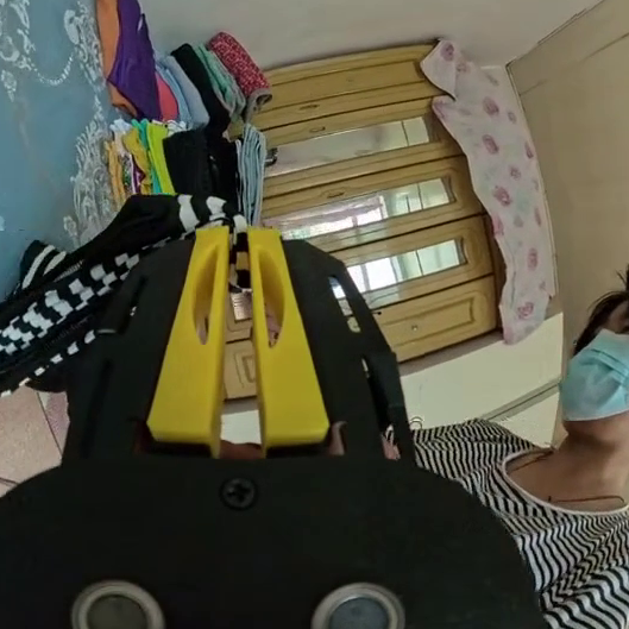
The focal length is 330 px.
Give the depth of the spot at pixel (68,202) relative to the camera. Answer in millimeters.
That's 854 millimeters.
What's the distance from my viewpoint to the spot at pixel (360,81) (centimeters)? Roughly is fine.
Around 301 centimeters.
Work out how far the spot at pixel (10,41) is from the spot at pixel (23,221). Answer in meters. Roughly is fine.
It comes to 0.61 meters.
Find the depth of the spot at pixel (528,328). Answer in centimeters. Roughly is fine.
Depth: 377 centimeters.
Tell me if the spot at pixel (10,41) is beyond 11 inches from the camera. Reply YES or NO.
YES
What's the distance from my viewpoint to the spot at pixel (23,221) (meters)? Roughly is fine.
Depth: 0.63 meters.
